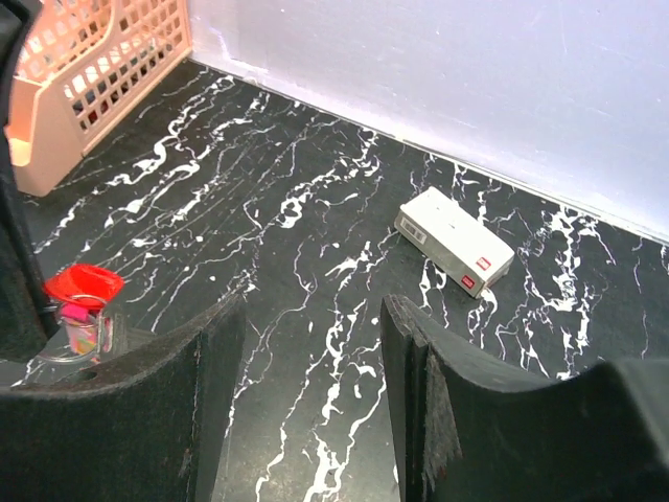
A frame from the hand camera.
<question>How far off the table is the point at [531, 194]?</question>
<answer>It's 0.0 centimeters up.</answer>
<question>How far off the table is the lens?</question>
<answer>The camera is at 33.7 centimeters.</answer>
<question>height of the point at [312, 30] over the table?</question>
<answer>Its height is 8.1 centimeters.</answer>
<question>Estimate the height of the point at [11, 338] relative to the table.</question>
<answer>It's 19.2 centimeters up.</answer>
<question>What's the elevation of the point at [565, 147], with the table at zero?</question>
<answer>Its height is 5.1 centimeters.</answer>
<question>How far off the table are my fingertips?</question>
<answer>The tips are 20.6 centimeters up.</answer>
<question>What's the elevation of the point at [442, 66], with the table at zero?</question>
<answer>It's 9.1 centimeters up.</answer>
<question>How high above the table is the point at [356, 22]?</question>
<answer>It's 10.7 centimeters up.</answer>
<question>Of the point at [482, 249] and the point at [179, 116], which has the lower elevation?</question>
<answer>The point at [179, 116] is lower.</answer>
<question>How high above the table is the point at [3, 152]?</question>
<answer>Its height is 24.6 centimeters.</answer>
